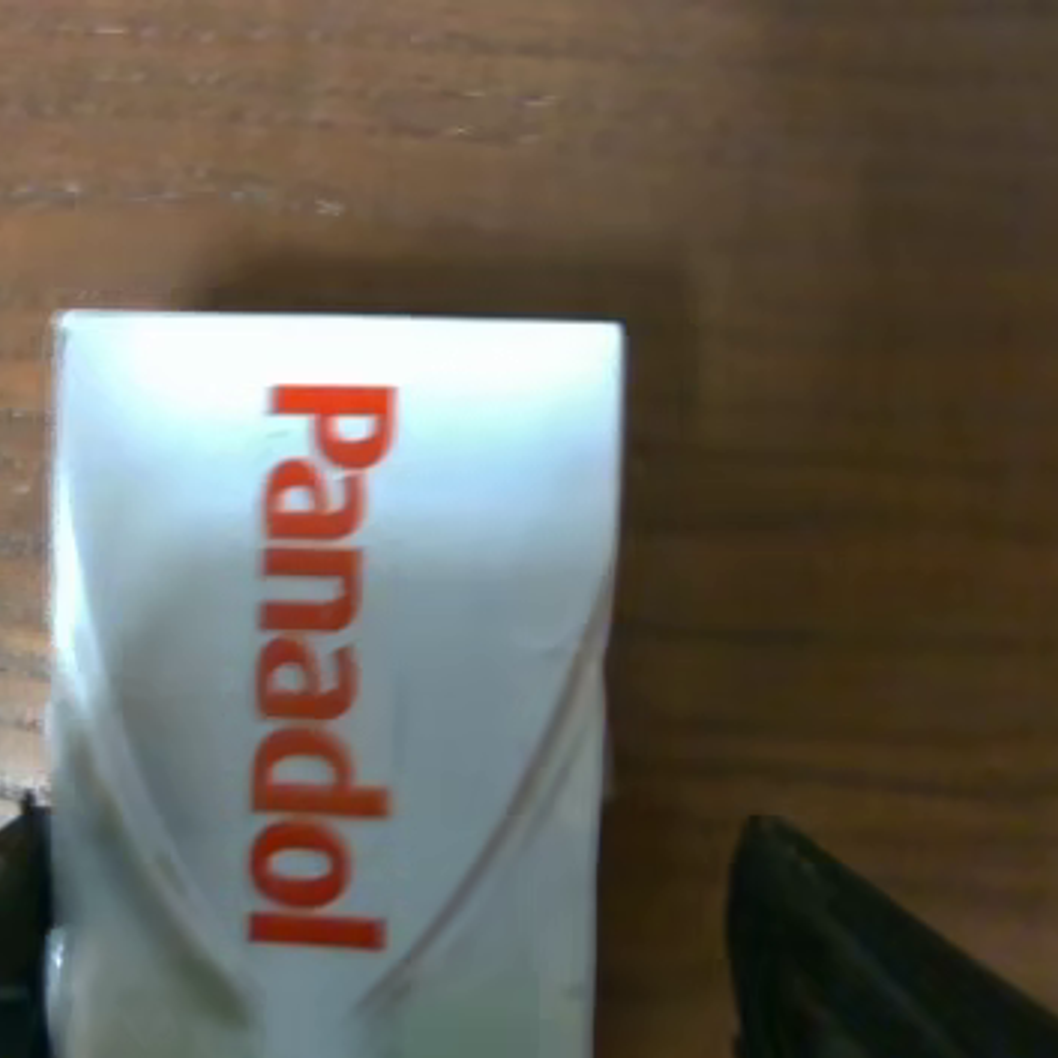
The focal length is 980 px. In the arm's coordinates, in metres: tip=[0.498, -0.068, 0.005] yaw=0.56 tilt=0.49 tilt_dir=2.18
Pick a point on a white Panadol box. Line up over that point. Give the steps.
White Panadol box: at (334, 490)
Where the gripper would land: (399, 892)
Gap right in the image ~ -0.005 m
Gap up in the image ~ 0.037 m
Image right, in the arm's axes = (cos(yaw), sin(yaw)) = (cos(0.56), sin(0.56)) = (0.847, 0.531)
Image up, in the arm's axes = (-sin(yaw), cos(yaw)) = (-0.531, 0.847)
Move = gap right * image right + gap up * image up = -0.005 * (0.847, 0.531) + 0.037 * (-0.531, 0.847) = (-0.024, 0.029) m
Target = tip + move = (0.498, -0.068) + (-0.024, 0.029) = (0.474, -0.039) m
Distance to move = sqrt((-0.024)**2 + 0.029**2) = 0.038 m
Lined up before the move (within 0.02 m)? 0.038 >= 0.02, so no
